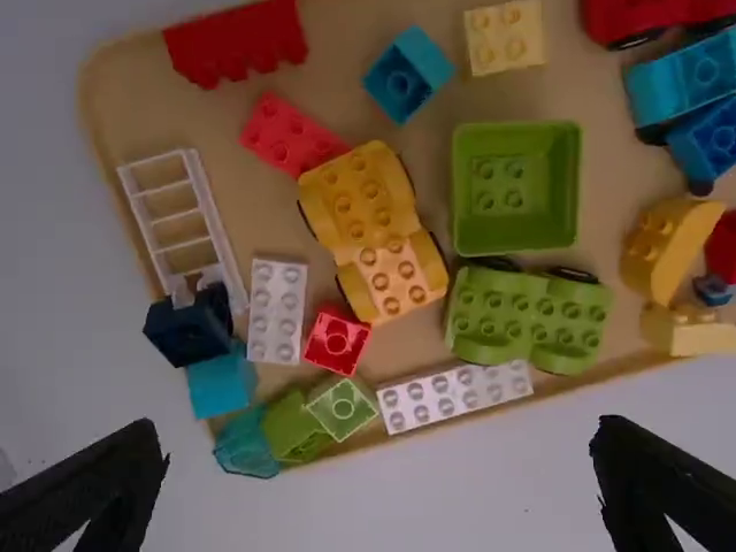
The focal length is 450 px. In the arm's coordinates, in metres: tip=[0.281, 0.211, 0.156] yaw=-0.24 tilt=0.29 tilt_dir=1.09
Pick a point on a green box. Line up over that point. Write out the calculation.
Green box: pixel (514, 169)
Where the gripper would land: (359, 294)
Gap right in the image: about 0.086 m
Gap up in the image: about 0.066 m
Image right, in the arm's axes = (cos(yaw), sin(yaw)) = (cos(-0.24), sin(-0.24)) = (0.971, -0.238)
Image up, in the arm's axes = (-sin(yaw), cos(yaw)) = (0.238, 0.971)
Move = gap right * image right + gap up * image up = 0.086 * (0.971, -0.238) + 0.066 * (0.238, 0.971) = (0.099, 0.044) m
Target = tip + move = (0.281, 0.211) + (0.099, 0.044) = (0.380, 0.255) m
Distance to move = sqrt(0.099^2 + 0.044^2) = 0.108 m
Lined up before the move (within 0.02 m)? 0.108 >= 0.02, so no
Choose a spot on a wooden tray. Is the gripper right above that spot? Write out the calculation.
Wooden tray: pixel (142, 112)
Where the gripper would land: (359, 294)
Gap right in the image: about -0.117 m
Gap up in the image: about 0.100 m
Image right, in the arm's axes = (cos(yaw), sin(yaw)) = (cos(-0.24), sin(-0.24)) = (0.971, -0.238)
Image up, in the arm's axes = (-sin(yaw), cos(yaw)) = (0.238, 0.971)
Move = gap right * image right + gap up * image up = -0.117 * (0.971, -0.238) + 0.100 * (0.238, 0.971) = (-0.090, 0.125) m
Target = tip + move = (0.281, 0.211) + (-0.090, 0.125) = (0.191, 0.336) m
Distance to move = sqrt((-0.090)^2 + 0.125^2) = 0.154 m
Lined up (within 0.02 m)? 0.154 >= 0.02, so no
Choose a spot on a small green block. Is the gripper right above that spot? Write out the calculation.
Small green block: pixel (343, 405)
Where the gripper would land: (359, 294)
Gap right in the image: about -0.011 m
Gap up in the image: about -0.071 m
Image right, in the arm's axes = (cos(yaw), sin(yaw)) = (cos(-0.24), sin(-0.24)) = (0.971, -0.238)
Image up, in the arm's axes = (-sin(yaw), cos(yaw)) = (0.238, 0.971)
Move = gap right * image right + gap up * image up = -0.011 * (0.971, -0.238) + (-0.071) * (0.238, 0.971) = (-0.028, -0.066) m
Target = tip + move = (0.281, 0.211) + (-0.028, -0.066) = (0.253, 0.145) m
Distance to move = sqrt((-0.028)^2 + (-0.066)^2) = 0.072 m
Lined up (within 0.02 m)? 0.072 >= 0.02, so no
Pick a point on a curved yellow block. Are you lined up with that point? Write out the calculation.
Curved yellow block: pixel (668, 238)
Where the gripper would land: (359, 294)
Gap right in the image: about 0.173 m
Gap up in the image: about 0.028 m
Image right, in the arm's axes = (cos(yaw), sin(yaw)) = (cos(-0.24), sin(-0.24)) = (0.971, -0.238)
Image up, in the arm's axes = (-sin(yaw), cos(yaw)) = (0.238, 0.971)
Move = gap right * image right + gap up * image up = 0.173 * (0.971, -0.238) + 0.028 * (0.238, 0.971) = (0.175, -0.014) m
Target = tip + move = (0.281, 0.211) + (0.175, -0.014) = (0.456, 0.197) m
Distance to move = sqrt(0.175^2 + (-0.014)^2) = 0.176 m
Lined up (within 0.02 m)? 0.176 >= 0.02, so no
